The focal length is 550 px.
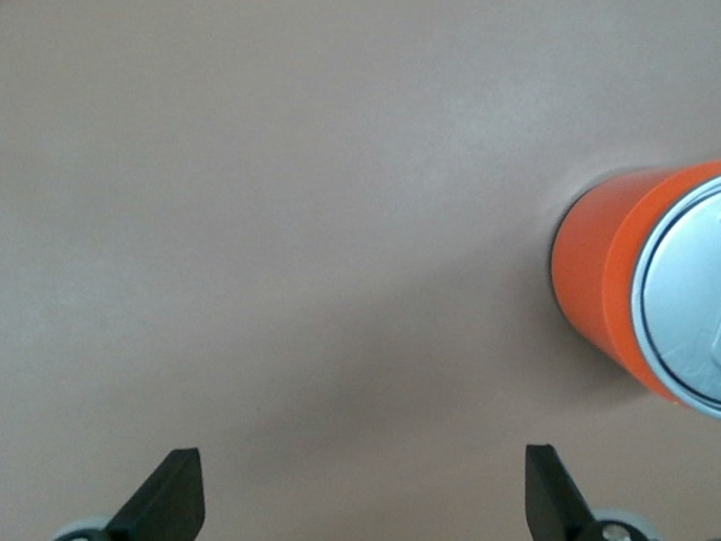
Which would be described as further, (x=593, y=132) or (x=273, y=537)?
(x=273, y=537)

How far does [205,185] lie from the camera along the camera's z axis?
22.47 inches

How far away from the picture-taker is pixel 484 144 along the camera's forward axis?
20.69 inches

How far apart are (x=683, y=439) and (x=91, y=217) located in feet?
2.142

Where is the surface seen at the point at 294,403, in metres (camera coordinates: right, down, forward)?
(-0.069, 0.140, 0.589)

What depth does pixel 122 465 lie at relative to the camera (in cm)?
62.5

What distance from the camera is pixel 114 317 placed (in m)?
0.604

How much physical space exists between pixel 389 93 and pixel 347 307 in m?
0.218

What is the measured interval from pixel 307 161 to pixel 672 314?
35.8 cm

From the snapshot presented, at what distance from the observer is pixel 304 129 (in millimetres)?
549

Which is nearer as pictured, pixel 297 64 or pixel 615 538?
pixel 615 538

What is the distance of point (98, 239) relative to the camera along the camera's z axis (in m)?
0.595

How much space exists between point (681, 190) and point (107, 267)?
21.38 inches

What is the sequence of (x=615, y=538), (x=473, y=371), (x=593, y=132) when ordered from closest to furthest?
(x=615, y=538) < (x=593, y=132) < (x=473, y=371)

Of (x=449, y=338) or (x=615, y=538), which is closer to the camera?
(x=615, y=538)

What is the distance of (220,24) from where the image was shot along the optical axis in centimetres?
54.6

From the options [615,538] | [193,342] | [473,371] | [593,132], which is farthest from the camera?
[193,342]

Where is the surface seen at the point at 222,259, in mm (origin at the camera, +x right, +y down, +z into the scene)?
(-142, -12, 579)

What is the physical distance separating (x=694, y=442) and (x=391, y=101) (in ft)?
1.513

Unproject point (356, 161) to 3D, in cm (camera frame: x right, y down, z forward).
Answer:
(-0.3, -10.9, 54.6)

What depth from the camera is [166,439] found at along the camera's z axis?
2.015 feet

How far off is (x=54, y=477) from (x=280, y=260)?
0.359m

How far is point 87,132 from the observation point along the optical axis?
1.905ft
